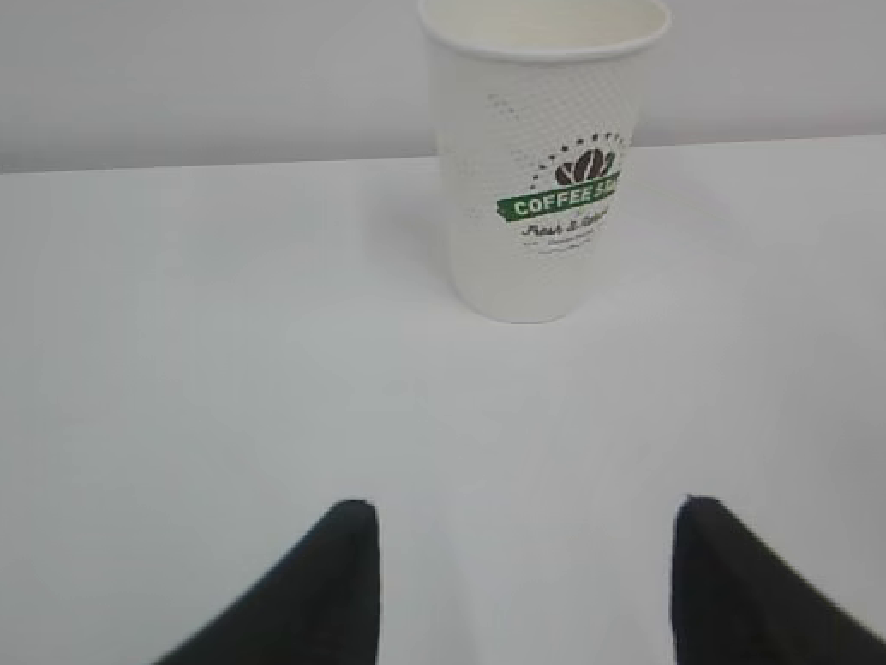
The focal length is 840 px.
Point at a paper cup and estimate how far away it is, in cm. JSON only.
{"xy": [535, 52], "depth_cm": 25.9}
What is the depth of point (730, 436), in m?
0.30
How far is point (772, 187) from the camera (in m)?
0.45
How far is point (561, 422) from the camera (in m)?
0.30
